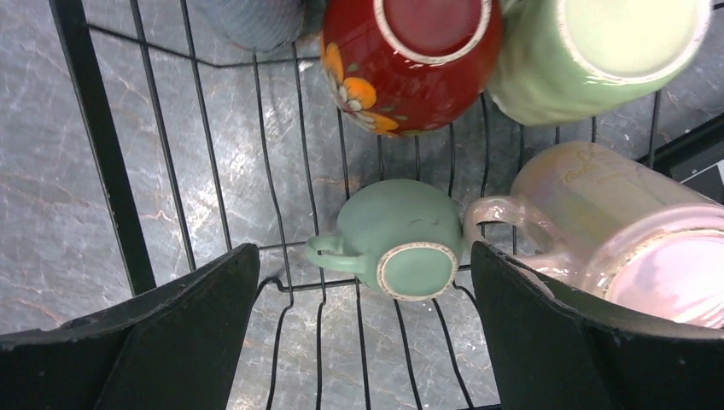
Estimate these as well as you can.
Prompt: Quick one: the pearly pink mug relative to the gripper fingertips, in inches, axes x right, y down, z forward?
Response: (4.8, -0.3, 0.8)

